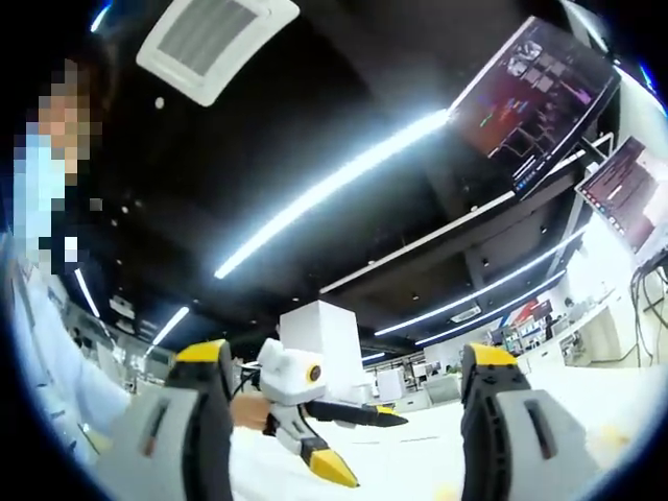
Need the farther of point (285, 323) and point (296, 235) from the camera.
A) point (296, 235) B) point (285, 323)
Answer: B) point (285, 323)
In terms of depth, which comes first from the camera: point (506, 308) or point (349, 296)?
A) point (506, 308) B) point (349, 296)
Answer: B) point (349, 296)
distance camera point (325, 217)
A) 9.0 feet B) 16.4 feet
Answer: A) 9.0 feet
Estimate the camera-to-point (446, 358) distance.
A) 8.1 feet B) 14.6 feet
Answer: B) 14.6 feet
